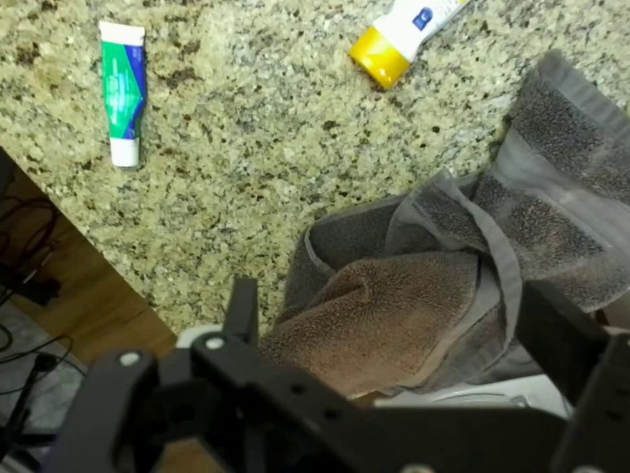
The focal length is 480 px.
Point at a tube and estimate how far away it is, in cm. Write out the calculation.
Location: (122, 38)
Edges: (103, 94), (145, 93)
Apparent size = √((145 − 103)² + (94 − 93)²) = 42 px
Physical size ≈ 3.5 cm
Distance from the camera = focal length × physical size ÷ apparent size = 480 × 3.5 ÷ 42 = 40.0 cm
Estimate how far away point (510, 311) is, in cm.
40.0
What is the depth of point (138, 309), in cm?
165.5
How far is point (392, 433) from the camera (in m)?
0.078
